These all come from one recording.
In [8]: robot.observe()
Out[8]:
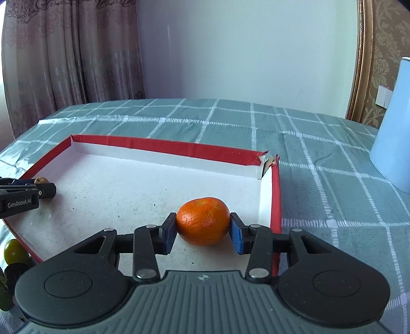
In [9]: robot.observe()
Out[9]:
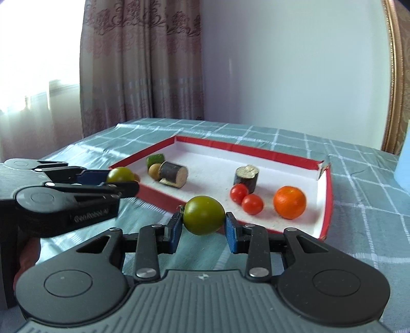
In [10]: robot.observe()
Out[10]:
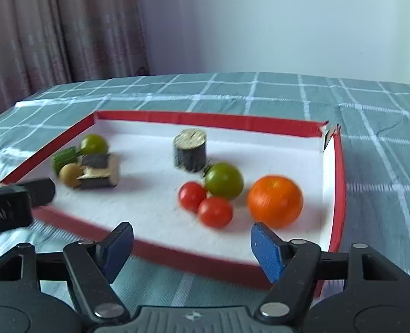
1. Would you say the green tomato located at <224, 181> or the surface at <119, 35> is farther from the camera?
the surface at <119, 35>
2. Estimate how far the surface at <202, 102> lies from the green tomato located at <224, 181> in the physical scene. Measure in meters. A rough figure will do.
0.25m
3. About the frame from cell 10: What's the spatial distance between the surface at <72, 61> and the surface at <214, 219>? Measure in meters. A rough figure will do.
1.03m
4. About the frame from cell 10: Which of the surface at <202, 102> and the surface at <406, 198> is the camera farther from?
the surface at <202, 102>
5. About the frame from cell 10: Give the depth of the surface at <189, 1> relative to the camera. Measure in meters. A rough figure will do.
1.07m
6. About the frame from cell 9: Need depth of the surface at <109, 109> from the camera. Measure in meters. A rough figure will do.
0.93m
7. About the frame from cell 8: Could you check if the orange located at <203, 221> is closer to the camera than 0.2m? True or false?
true
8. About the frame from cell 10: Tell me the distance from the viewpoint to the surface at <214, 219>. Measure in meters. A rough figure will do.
0.22m
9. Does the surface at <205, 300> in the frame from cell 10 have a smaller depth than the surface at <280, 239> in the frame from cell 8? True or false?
false
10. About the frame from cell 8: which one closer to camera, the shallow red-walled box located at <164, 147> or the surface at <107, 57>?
the shallow red-walled box located at <164, 147>
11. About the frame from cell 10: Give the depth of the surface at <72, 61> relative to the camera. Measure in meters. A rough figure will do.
0.97m
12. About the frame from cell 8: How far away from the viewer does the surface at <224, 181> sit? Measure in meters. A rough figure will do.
0.22m
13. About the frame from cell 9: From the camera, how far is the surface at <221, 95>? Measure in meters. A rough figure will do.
1.26m
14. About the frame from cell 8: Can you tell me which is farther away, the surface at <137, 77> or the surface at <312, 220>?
the surface at <137, 77>
